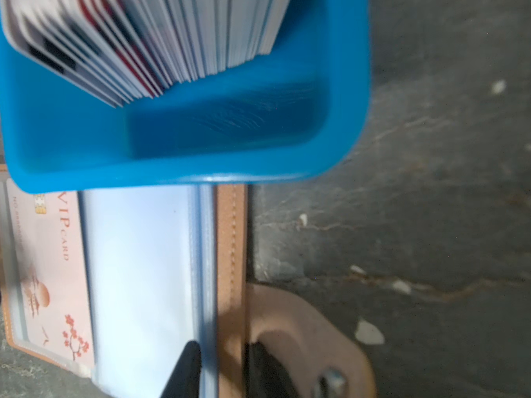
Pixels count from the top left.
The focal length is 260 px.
Prompt: Looking at this image, is the pale pink credit card seen at [47, 229] placed to the right or the left of the blue plastic tray seen at [266, 121]?
Response: Left.

Prompt: Which vertical direction in the frame gets the pale pink credit card seen at [47, 229] over to the blue plastic tray seen at [266, 121]?
Response: Up.

